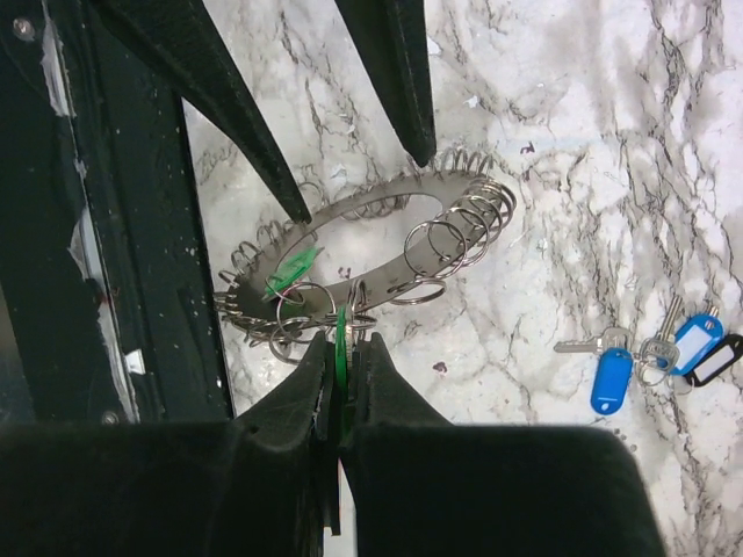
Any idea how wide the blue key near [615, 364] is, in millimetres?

about 23 millimetres

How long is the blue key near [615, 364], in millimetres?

about 49 millimetres

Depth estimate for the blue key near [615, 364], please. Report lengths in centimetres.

about 30.6 centimetres

